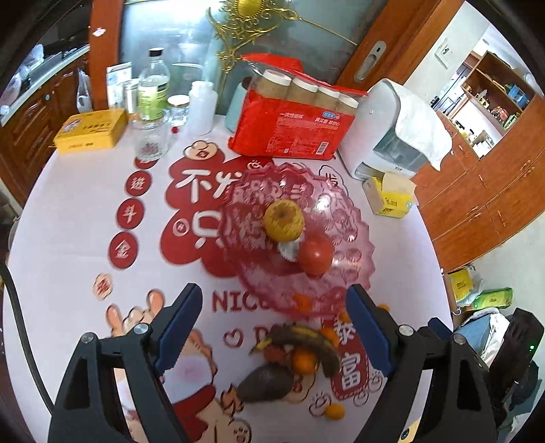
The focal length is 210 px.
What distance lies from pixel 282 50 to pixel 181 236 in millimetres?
496

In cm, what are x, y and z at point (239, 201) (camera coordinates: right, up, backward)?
(-5.0, 4.6, -32.3)

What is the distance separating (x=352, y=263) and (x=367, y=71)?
53.0 cm

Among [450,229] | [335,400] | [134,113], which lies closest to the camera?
[335,400]

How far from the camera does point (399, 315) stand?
15.34 inches

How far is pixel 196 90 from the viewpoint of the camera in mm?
352

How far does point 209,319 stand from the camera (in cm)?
27.5

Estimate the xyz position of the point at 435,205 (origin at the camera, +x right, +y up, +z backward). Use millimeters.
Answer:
(1557, 246, -1522)

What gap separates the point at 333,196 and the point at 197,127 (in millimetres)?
342

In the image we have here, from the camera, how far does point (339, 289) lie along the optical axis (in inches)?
12.62

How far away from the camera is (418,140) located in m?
0.38

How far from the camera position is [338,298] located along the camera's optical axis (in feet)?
0.98

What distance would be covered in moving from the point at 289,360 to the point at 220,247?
0.683 feet

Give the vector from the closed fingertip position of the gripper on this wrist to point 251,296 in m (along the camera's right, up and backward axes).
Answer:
(-0.030, -0.066, -0.183)

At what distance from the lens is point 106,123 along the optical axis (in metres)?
0.31

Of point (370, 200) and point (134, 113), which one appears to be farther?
point (370, 200)

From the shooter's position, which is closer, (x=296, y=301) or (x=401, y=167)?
(x=296, y=301)

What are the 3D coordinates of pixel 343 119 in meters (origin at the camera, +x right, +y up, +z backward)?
(0.171, 0.264, -0.426)

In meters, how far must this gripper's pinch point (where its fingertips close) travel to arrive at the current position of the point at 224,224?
0.17

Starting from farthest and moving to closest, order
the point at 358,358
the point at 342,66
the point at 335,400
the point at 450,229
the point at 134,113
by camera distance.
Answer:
1. the point at 450,229
2. the point at 342,66
3. the point at 134,113
4. the point at 358,358
5. the point at 335,400

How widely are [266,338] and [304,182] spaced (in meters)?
0.29

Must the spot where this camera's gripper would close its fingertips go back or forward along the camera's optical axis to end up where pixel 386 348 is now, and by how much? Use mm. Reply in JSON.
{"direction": "back", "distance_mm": 67}

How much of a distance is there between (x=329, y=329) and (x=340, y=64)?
24.78 inches

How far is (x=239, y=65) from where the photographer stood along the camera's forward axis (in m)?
0.40

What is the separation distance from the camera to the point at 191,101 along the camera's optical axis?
36.4cm

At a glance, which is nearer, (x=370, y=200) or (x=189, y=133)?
(x=189, y=133)

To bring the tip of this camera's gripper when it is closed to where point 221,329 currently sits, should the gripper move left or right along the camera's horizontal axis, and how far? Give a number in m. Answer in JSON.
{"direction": "left", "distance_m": 0.071}
